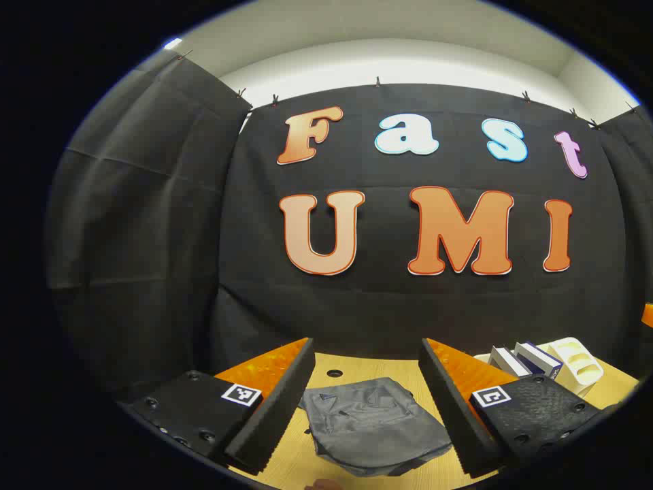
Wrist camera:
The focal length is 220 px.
Q: Which is nearest the camera out of the spot at pixel 295,363 and the wooden table at 340,371? Tell me briefly.
A: That's the spot at pixel 295,363.
Q: Which is nearest the camera out of the spot at pixel 184,241 and the spot at pixel 456,128? Tell me briefly.
A: That's the spot at pixel 456,128.
Q: Which is nearest the camera out of the spot at pixel 504,286 and the spot at pixel 190,330? Tell me briefly.
A: That's the spot at pixel 504,286.
Q: Which is nearest the camera out of the spot at pixel 437,224 and the spot at pixel 203,188? Tell me briefly.
A: That's the spot at pixel 437,224.
Q: How far apart are the spot at pixel 295,363 and the wooden table at 340,371 in real space, point to point, in inches? Tell me briefly.
A: About 27.8 inches.
Q: How far is the spot at pixel 437,224 located from the spot at pixel 184,241, in inches? Tell me briefly.
A: It's about 35.1 inches.
Q: The spot at pixel 190,330 and the spot at pixel 504,286: distance, in inches? Tell me briefly.
A: They're about 46.8 inches apart.
